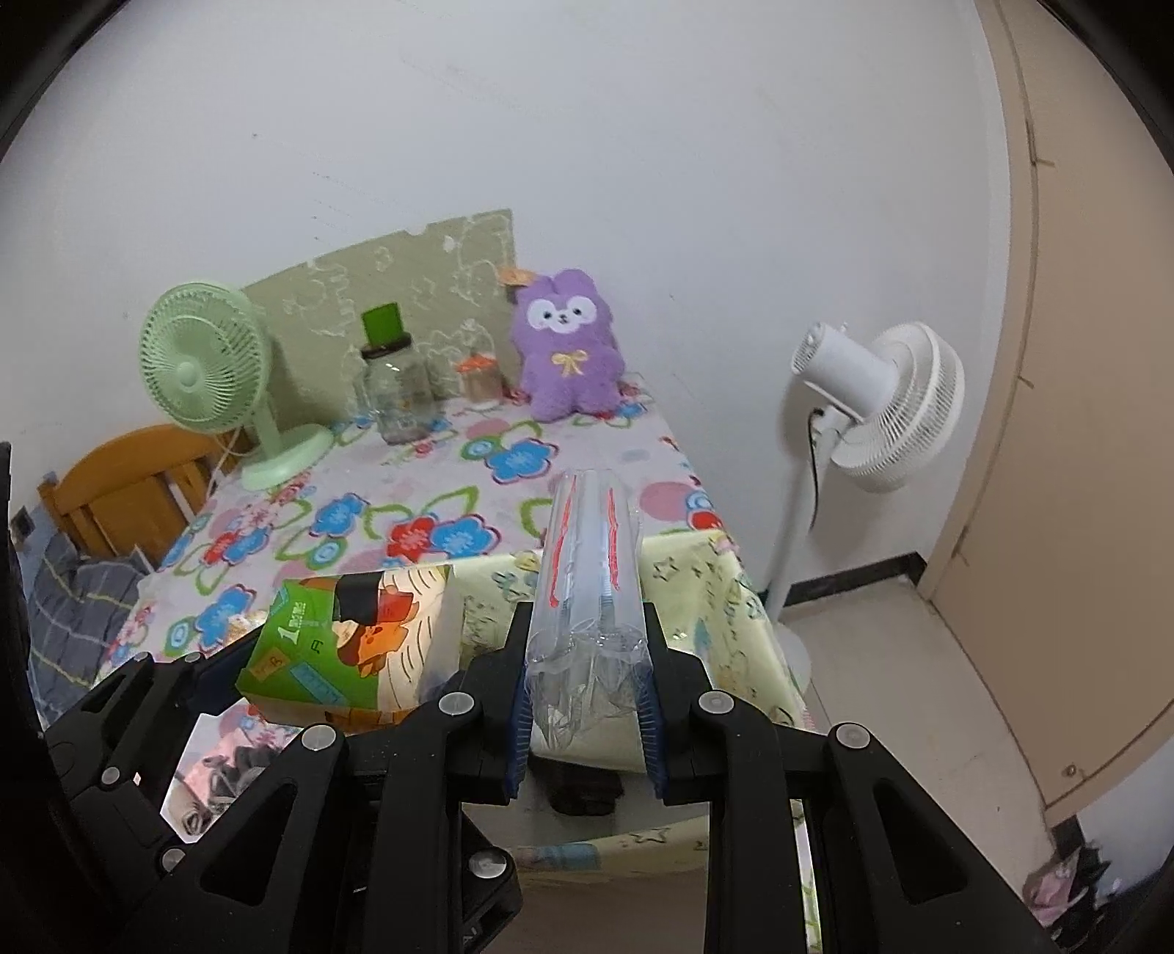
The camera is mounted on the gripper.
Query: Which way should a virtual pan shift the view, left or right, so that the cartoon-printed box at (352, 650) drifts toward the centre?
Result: Left.
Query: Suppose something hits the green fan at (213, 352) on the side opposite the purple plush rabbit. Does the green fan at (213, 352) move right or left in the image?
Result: Right.
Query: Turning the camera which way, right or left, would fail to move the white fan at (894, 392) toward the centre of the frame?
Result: Left.
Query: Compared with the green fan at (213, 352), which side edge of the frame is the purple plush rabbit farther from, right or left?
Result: Left.
